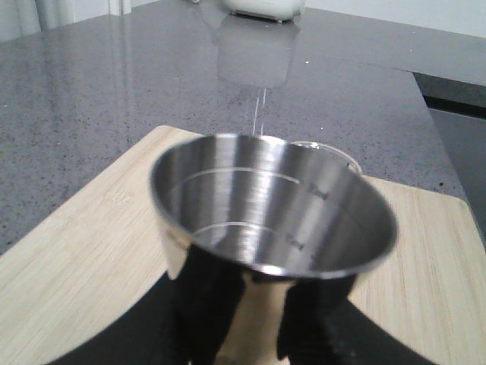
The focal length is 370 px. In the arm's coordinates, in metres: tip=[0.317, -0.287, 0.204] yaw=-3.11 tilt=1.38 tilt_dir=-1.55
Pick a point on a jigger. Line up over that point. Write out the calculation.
Jigger: pixel (273, 206)
Spot straight below the gripper: (242, 273)
Offset right in the picture ~ 0.006 m
Offset up in the picture ~ -0.002 m
Picture right, in the arm's axes = (cos(yaw), sin(yaw)) = (cos(-3.11), sin(-3.11)) = (-1.000, -0.032)
Picture up, in the arm's axes = (-sin(yaw), cos(yaw)) = (0.032, -1.000)
Move = offset right * picture right + offset up * picture up = 0.006 * (-1.000, -0.032) + (-0.002) * (0.032, -1.000) = (-0.006, 0.002) m
Goal = tip + move = (0.317, -0.287) + (-0.006, 0.002) = (0.311, -0.285) m
Length of the move = sqrt((-0.006)**2 + 0.002**2) = 0.006 m
Already lined up (within 0.02 m)? 0.006 < 0.02, so yes
